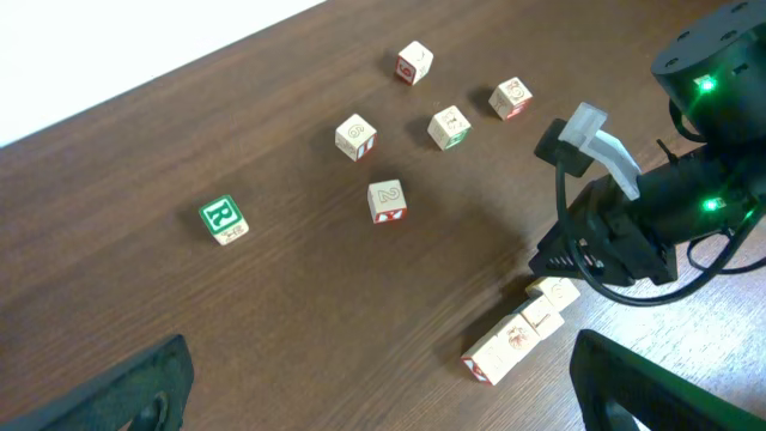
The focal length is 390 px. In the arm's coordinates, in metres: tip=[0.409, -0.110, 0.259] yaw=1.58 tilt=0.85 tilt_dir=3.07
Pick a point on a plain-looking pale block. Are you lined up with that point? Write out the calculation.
Plain-looking pale block: at (354, 132)
Where the gripper would land if lowered vertically: (352, 370)
Error right in the picture ≈ -0.007 m
Error up in the picture ≈ 0.225 m
Picture right, in the arm's axes = (cos(yaw), sin(yaw)) = (cos(1.58), sin(1.58)) = (-0.009, 1.000)
Picture up, in the arm's axes = (-sin(yaw), cos(yaw)) = (-1.000, -0.009)
Move = error right × picture right + error up × picture up = -0.007 × (-0.009, 1.000) + 0.225 × (-1.000, -0.009) = (-0.225, -0.009) m
New position = tip + move = (0.409, -0.110) + (-0.225, -0.009) = (0.184, -0.119) m
Length of the move = √((-0.225)² + (-0.009)²) = 0.225 m
Lined up (within 0.02 m)? 0.225 ≥ 0.02, so no
